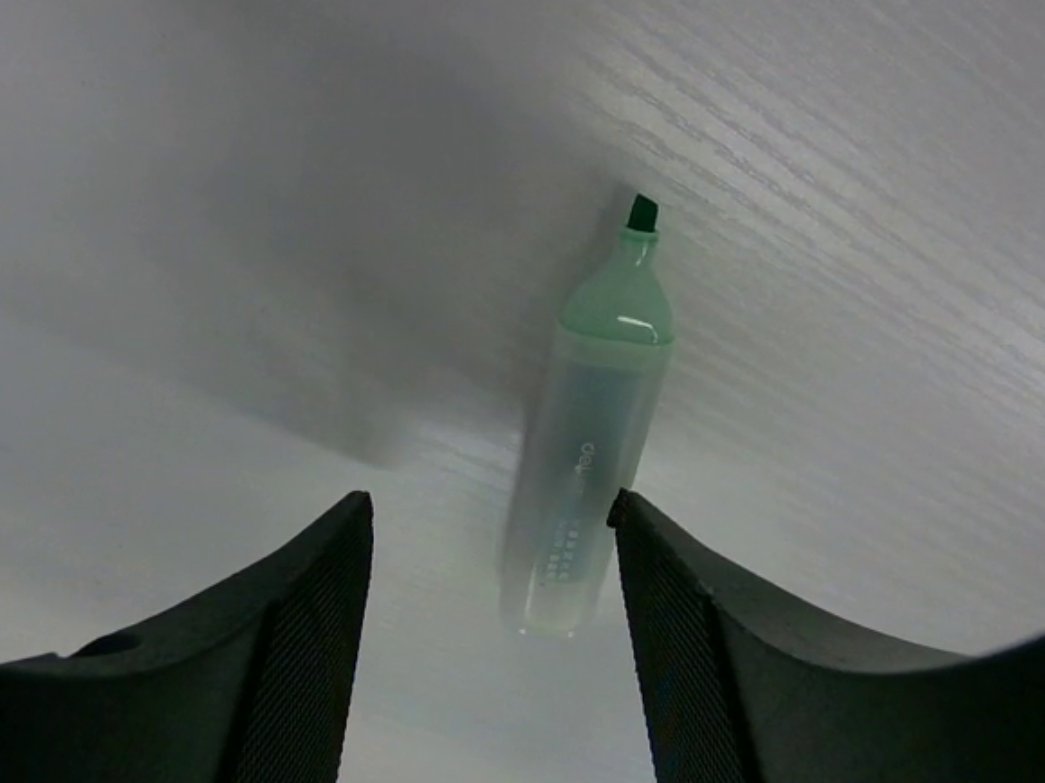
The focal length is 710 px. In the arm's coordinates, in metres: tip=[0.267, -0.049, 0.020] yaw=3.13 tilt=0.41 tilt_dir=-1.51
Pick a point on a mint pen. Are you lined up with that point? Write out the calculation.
Mint pen: at (585, 441)
Where the gripper would land: (493, 467)
Gap right in the picture ~ 0.020 m
Gap up in the picture ~ 0.010 m
Picture right, in the arm's axes = (cos(yaw), sin(yaw)) = (cos(3.13), sin(3.13)) = (-1.000, 0.012)
Picture up, in the arm's axes = (-sin(yaw), cos(yaw)) = (-0.012, -1.000)
Move = gap right * picture right + gap up * picture up = 0.020 * (-1.000, 0.012) + 0.010 * (-0.012, -1.000) = (-0.020, -0.010) m
Target = tip + move = (0.267, -0.049) + (-0.020, -0.010) = (0.247, -0.059) m
Length of the move = sqrt((-0.020)**2 + (-0.010)**2) = 0.022 m
Lined up (within 0.02 m)? 0.022 >= 0.02, so no
